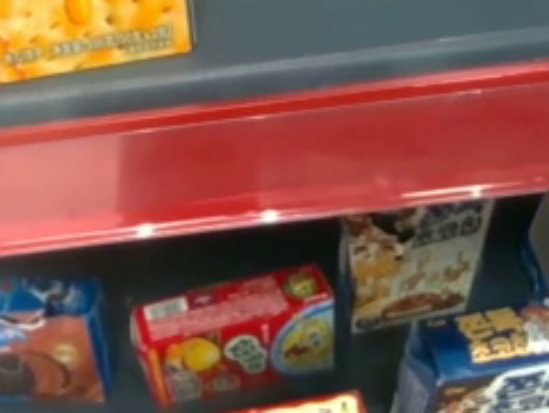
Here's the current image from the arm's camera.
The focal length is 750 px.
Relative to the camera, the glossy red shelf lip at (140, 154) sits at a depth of 226 mm.
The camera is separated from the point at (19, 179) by 223 mm.
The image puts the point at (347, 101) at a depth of 231 mm.
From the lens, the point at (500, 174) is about 248 mm away.
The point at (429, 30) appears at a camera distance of 245 mm.
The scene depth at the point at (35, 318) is 511 mm.
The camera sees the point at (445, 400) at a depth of 446 mm.
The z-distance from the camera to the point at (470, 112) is 239 mm.
